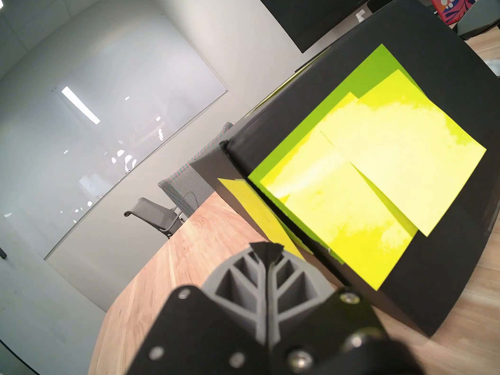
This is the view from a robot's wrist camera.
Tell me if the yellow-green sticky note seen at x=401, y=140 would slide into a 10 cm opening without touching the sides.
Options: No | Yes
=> Yes
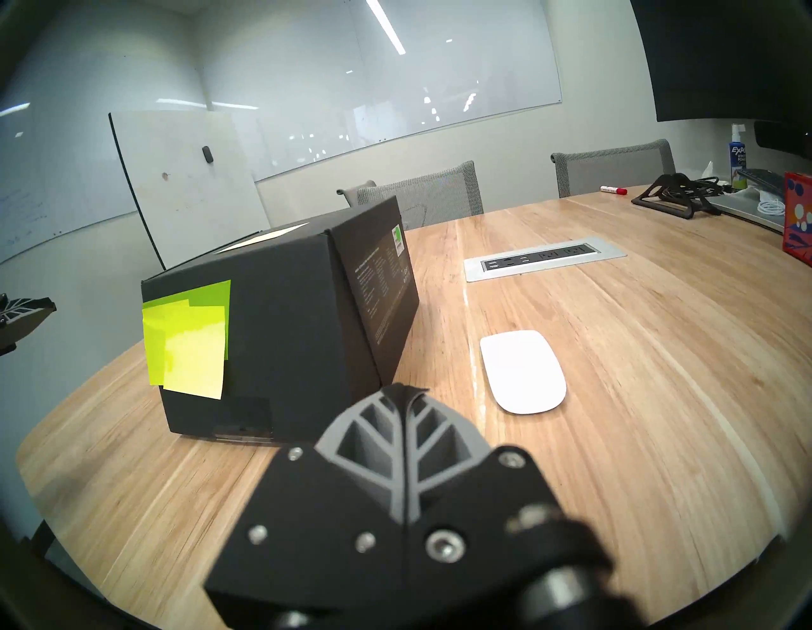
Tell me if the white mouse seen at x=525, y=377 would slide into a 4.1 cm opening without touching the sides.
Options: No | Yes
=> No
